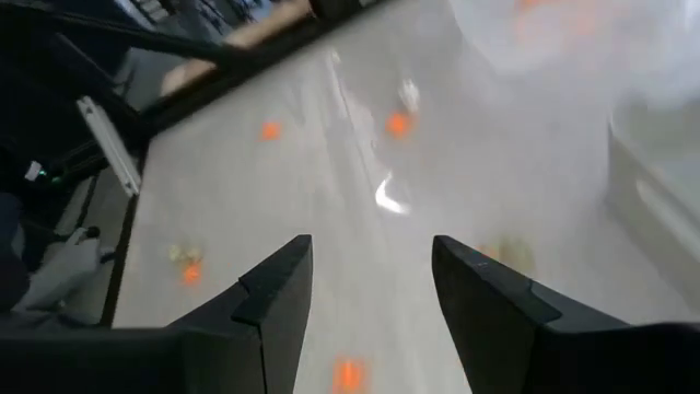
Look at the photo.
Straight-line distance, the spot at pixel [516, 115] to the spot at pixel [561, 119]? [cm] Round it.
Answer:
~3 cm
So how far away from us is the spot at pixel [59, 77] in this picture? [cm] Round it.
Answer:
~47 cm
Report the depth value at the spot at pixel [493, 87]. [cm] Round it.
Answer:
~33 cm
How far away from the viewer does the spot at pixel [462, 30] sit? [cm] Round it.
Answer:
~39 cm
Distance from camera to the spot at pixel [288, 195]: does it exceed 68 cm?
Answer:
no
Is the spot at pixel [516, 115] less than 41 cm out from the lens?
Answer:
yes
